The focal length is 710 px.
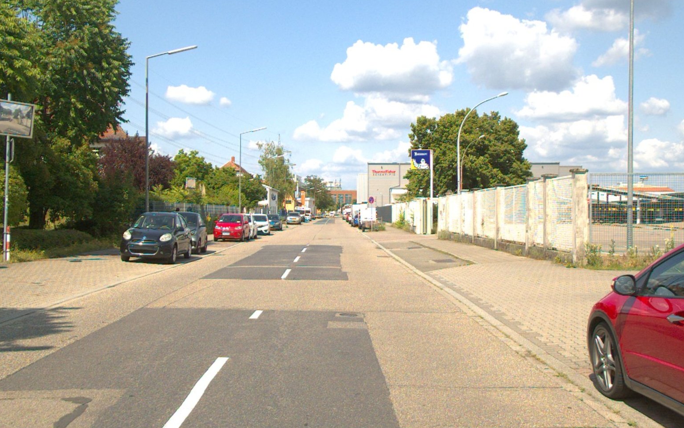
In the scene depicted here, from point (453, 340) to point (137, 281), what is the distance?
30.4 feet

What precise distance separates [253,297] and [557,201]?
11.1 metres

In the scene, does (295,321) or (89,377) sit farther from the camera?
(295,321)

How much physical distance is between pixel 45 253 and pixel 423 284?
41.3ft

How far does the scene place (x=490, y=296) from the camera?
13.0 metres

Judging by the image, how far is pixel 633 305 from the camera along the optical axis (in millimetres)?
5745

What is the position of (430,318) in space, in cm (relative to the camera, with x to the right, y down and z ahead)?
(130, 146, 1055)

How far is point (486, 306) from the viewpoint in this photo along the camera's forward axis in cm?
1179

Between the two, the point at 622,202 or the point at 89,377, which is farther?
the point at 622,202

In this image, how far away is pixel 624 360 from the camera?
19.4 feet

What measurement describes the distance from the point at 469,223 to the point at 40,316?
25.2m

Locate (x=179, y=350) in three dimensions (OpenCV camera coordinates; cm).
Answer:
(-182, 144, 793)

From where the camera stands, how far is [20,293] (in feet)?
43.2

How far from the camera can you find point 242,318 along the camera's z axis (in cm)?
1036

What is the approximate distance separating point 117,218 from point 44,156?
6.24m

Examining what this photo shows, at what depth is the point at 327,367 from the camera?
7.13 meters

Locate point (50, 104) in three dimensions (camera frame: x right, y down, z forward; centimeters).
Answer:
(-1131, -403, 2747)

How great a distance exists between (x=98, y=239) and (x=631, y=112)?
67.7ft

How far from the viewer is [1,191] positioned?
20250mm

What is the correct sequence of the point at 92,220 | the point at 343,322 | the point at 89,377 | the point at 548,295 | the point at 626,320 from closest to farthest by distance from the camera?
the point at 626,320, the point at 89,377, the point at 343,322, the point at 548,295, the point at 92,220

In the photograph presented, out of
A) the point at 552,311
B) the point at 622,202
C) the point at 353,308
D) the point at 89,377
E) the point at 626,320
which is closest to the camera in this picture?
the point at 626,320

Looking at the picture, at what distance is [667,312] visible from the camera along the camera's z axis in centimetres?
515

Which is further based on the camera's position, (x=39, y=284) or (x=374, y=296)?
(x=39, y=284)
